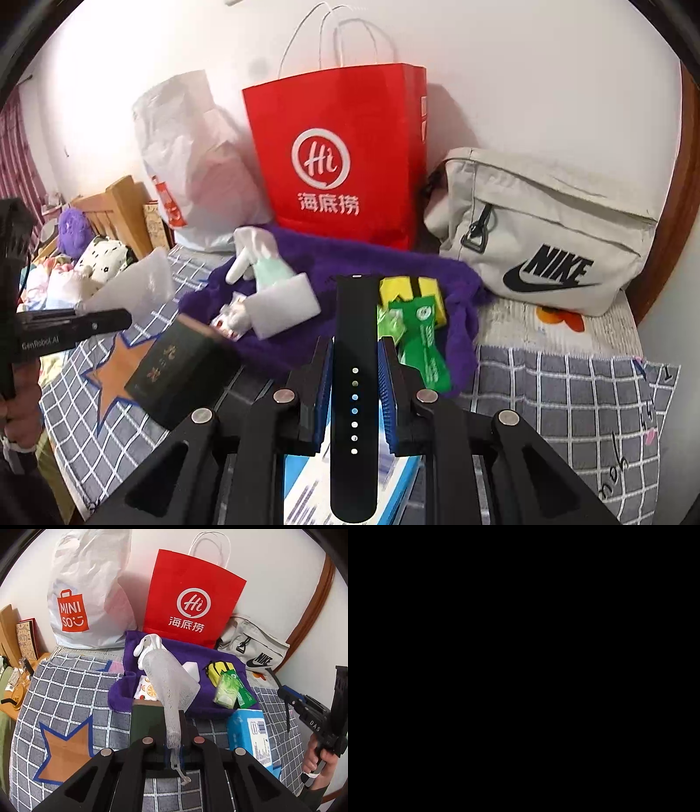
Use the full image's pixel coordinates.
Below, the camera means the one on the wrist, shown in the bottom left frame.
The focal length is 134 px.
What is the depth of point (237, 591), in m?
0.255
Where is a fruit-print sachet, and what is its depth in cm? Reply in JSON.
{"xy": [146, 690], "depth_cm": 27.8}
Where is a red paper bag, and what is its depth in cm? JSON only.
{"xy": [193, 594], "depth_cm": 27.0}
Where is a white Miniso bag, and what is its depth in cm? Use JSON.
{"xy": [87, 594], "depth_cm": 17.3}
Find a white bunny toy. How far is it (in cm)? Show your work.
Pixel: (148, 644)
Endpoints: (138, 658), (161, 638)
Size in the image = √((161 - 138)² + (658 - 638)²) = 30 px
Physical size ≈ 6.8 cm
Distance = focal length × physical size / size in the image = 134 × 6.8 / 30 = 30.4 cm
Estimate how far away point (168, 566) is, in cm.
21.5
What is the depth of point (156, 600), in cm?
28.6
